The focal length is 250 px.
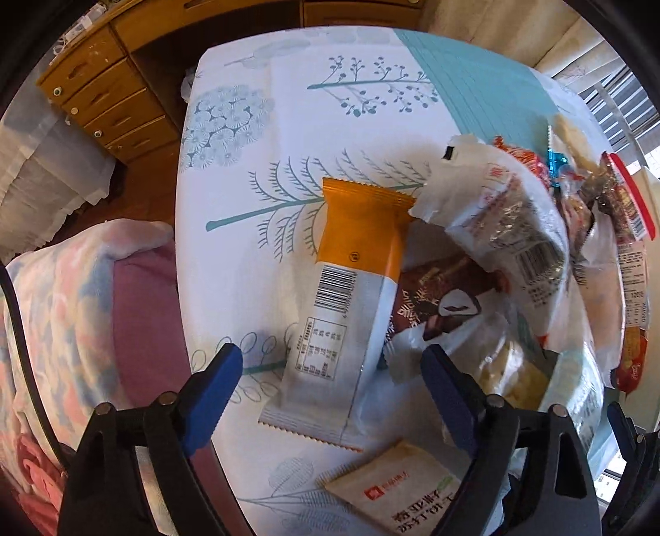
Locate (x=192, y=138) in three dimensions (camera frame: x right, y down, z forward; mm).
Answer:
(-99, -103, 145)

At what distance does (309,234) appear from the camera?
13.7 centimetres

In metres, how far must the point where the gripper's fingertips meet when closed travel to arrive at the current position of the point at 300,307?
0.025

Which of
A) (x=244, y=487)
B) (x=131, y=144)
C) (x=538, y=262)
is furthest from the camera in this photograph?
(x=131, y=144)

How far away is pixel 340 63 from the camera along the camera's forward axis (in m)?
0.158

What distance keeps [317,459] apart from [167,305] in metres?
0.408

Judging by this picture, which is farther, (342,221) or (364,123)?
(364,123)

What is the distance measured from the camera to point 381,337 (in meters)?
0.113

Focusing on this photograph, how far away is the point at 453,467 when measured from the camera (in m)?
0.120

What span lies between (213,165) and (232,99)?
0.066 metres

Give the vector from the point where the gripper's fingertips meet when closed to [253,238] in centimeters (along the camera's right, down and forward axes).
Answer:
(-4.1, -5.8, 0.6)

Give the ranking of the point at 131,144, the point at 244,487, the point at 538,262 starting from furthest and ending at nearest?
the point at 131,144 > the point at 244,487 > the point at 538,262

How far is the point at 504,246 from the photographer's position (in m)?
0.094

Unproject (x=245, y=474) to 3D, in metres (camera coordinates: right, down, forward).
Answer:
(-0.051, 0.122, 0.118)

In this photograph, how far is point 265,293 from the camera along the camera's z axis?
0.133m

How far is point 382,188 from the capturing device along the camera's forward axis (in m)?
0.121

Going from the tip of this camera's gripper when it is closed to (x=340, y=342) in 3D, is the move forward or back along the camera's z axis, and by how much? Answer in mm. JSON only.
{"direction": "back", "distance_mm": 20}

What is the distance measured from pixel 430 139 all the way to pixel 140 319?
0.432 metres

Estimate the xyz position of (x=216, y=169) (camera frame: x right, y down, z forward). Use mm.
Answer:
(-72, -71, 142)

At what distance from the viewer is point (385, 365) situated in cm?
12.8

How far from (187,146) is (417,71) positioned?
204 millimetres

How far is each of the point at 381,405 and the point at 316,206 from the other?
117 mm

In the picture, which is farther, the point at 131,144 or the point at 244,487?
the point at 131,144

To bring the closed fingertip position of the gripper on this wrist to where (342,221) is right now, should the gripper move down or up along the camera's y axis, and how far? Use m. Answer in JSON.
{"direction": "up", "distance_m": 0.063}

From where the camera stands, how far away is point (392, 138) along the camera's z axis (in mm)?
147

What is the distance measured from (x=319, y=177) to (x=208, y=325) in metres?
0.106

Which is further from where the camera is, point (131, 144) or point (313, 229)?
point (131, 144)
